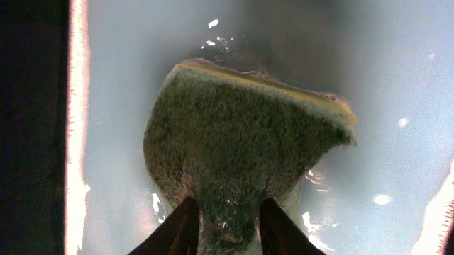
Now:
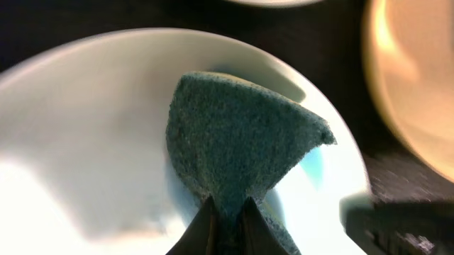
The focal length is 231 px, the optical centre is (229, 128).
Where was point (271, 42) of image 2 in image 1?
out of view
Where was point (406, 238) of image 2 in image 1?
out of view
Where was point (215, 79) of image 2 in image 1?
moved
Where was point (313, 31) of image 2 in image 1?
out of view
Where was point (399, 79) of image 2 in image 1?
out of view
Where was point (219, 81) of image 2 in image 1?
moved
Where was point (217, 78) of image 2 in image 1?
moved
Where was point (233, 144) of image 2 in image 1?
moved
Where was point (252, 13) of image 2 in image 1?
out of view
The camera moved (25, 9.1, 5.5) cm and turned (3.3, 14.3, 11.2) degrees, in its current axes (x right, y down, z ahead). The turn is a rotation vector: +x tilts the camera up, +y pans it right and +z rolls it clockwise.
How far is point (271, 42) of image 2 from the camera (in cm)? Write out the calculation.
In image 1: out of view, so can't triangulate
Depth by eye ≈ 11.9 cm
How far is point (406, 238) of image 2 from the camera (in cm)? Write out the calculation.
In image 1: out of view, so can't triangulate
Depth by eye ≈ 9.7 cm
